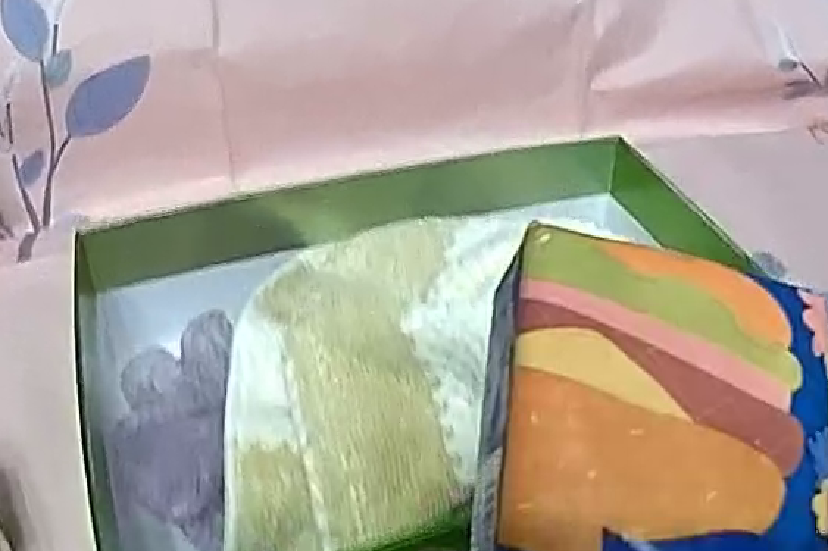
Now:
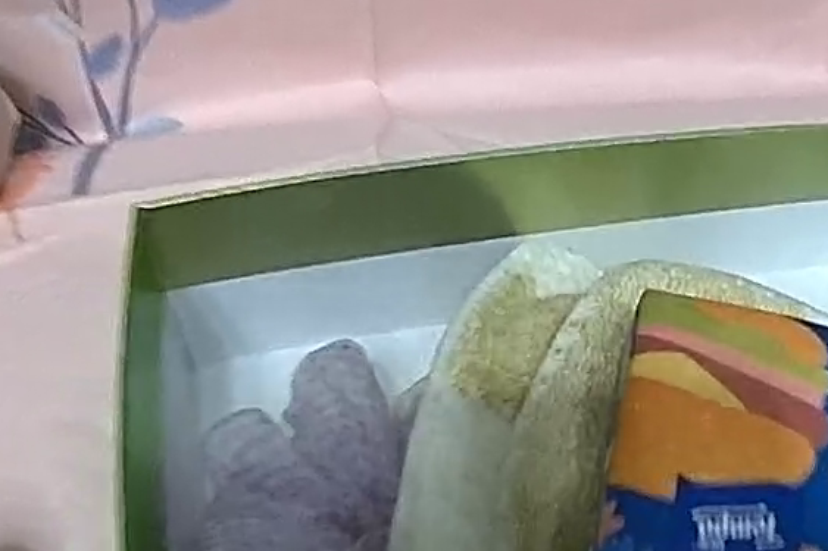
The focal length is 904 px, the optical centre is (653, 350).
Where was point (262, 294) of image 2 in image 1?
[158, 292]
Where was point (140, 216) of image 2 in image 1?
[79, 240]
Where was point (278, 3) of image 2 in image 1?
[156, 119]
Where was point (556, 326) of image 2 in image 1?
[342, 278]
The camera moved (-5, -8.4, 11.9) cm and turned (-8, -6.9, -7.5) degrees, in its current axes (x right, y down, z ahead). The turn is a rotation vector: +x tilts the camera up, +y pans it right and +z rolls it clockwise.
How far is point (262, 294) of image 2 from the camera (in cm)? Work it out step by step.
Match in image 1: (158, 292)
Lens distortion: too large to triangulate
Estimated depth ~ 24.9 cm
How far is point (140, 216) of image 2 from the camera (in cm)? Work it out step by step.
Match in image 1: (79, 240)
Lens distortion: too large to triangulate
Estimated depth ~ 21.0 cm
